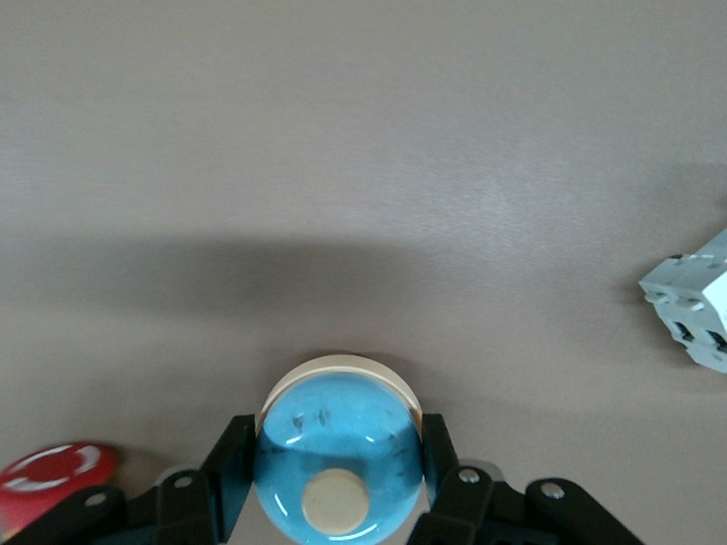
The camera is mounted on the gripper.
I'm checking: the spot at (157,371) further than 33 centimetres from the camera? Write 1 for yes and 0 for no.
0
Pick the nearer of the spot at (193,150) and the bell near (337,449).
bell near (337,449)
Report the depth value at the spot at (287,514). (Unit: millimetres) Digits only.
136
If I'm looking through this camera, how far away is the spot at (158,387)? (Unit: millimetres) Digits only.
181
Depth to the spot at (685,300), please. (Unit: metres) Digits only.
0.149
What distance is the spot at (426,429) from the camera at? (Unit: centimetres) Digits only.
14.3
